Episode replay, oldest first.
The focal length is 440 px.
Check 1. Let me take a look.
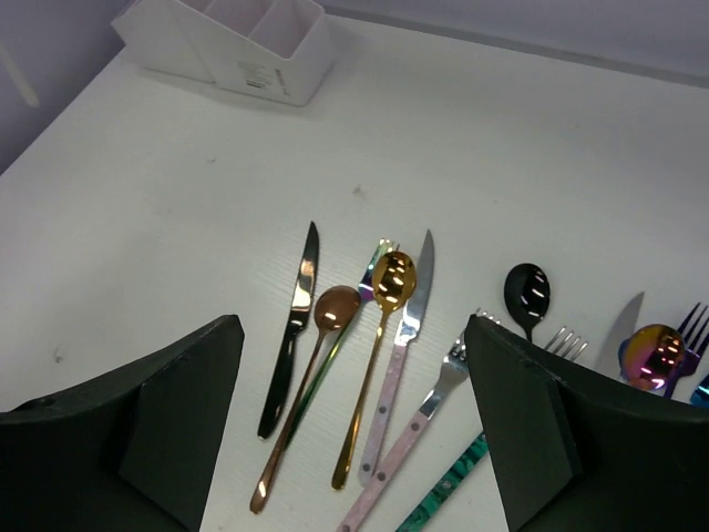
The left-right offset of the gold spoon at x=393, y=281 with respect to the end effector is 3.8 cm right.
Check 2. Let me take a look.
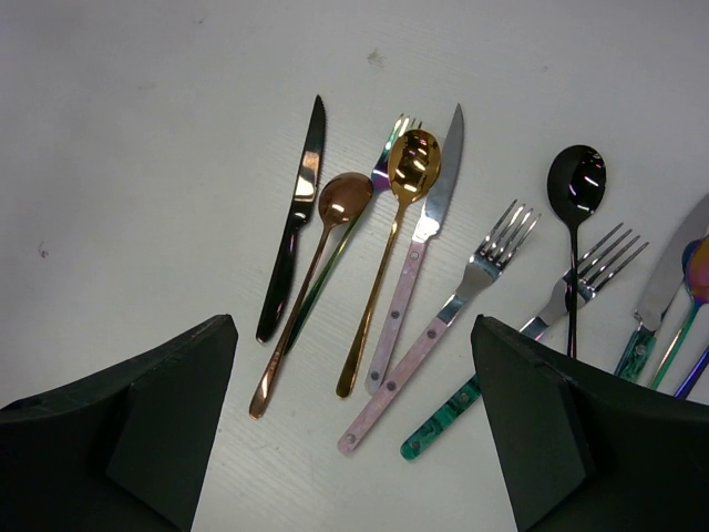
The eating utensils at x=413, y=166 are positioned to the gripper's right.
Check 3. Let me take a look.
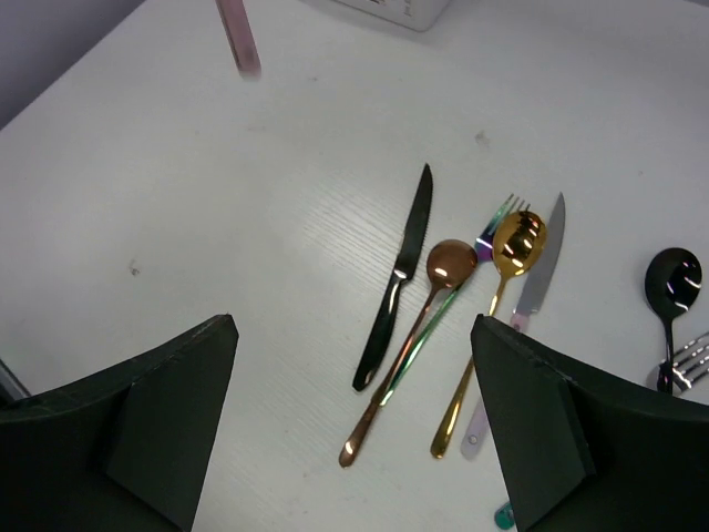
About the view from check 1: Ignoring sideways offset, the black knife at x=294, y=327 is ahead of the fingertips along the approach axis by 14.1 cm.
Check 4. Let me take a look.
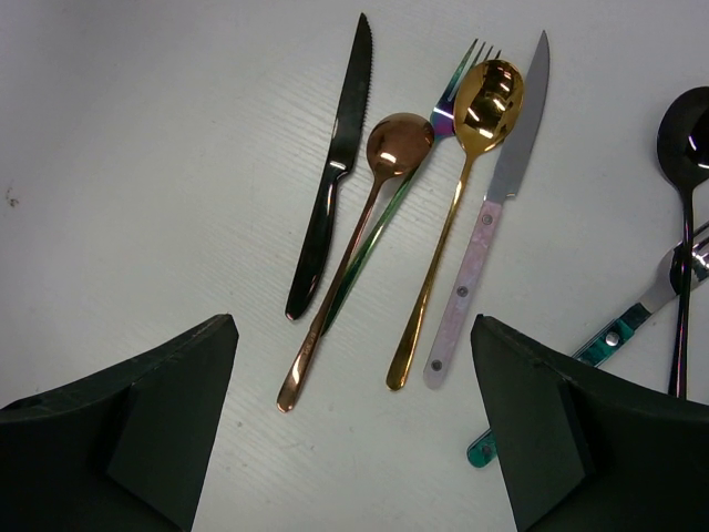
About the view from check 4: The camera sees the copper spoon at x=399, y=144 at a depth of 27.1 cm.
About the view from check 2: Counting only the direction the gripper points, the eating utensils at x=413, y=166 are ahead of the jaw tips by 18.7 cm.
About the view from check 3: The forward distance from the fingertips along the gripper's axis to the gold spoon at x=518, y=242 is 16.3 cm.
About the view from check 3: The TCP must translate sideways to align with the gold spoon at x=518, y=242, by 13.4 cm right.
